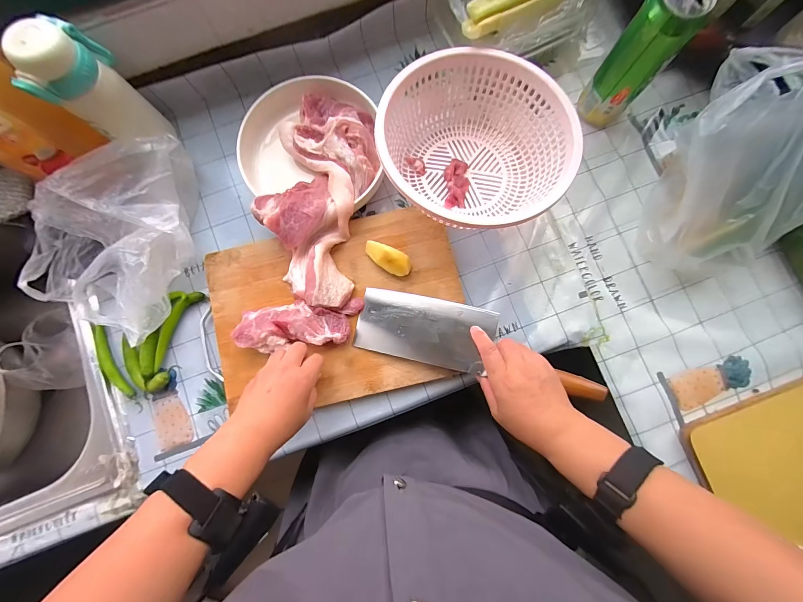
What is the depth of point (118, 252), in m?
0.392
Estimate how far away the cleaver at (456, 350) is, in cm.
42.3
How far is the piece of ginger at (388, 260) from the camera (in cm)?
45.0
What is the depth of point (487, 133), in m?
0.391
